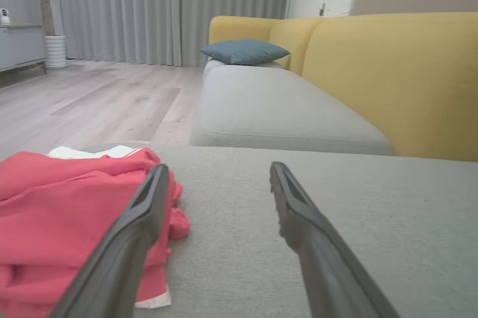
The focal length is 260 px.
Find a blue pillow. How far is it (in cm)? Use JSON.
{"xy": [237, 52], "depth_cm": 166.9}
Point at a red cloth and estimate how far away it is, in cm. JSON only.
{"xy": [51, 201], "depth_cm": 20.0}
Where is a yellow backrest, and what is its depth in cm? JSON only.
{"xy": [442, 75], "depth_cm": 59.8}
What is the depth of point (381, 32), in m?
0.865
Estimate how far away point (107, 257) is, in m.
0.064
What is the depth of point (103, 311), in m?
0.053
